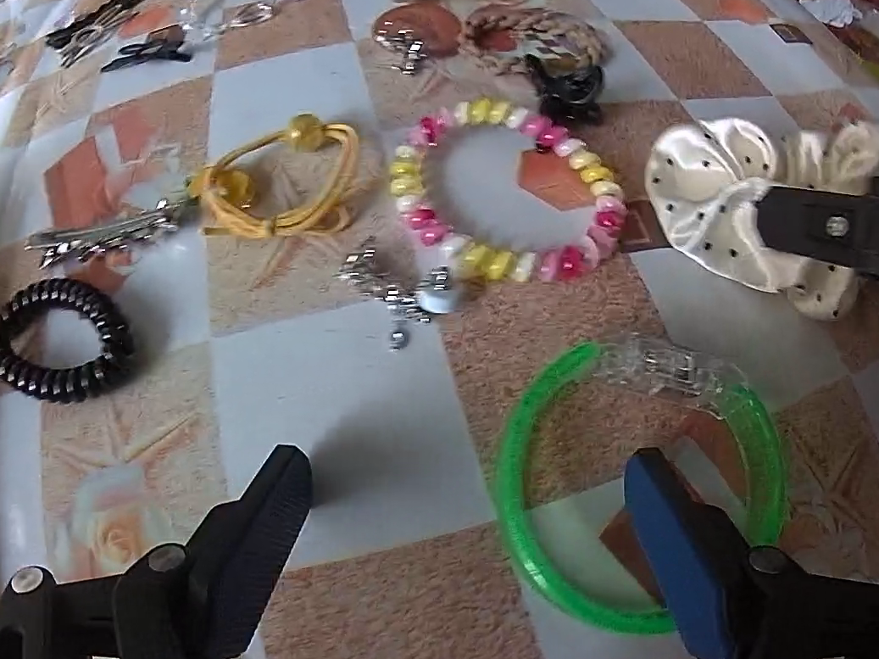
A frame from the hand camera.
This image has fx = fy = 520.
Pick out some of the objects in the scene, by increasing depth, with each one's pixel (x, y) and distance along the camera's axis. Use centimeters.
- green plastic bracelet: [758, 440], 12.6 cm
- silver hair clip: [438, 293], 13.8 cm
- silver charm jewelry: [83, 244], 14.5 cm
- colorful beaded bracelet: [468, 257], 14.5 cm
- yellow hair tie: [225, 192], 15.2 cm
- black claw clip: [569, 100], 16.9 cm
- silver charm jewelry: [410, 49], 19.9 cm
- silver hair clip: [90, 38], 20.8 cm

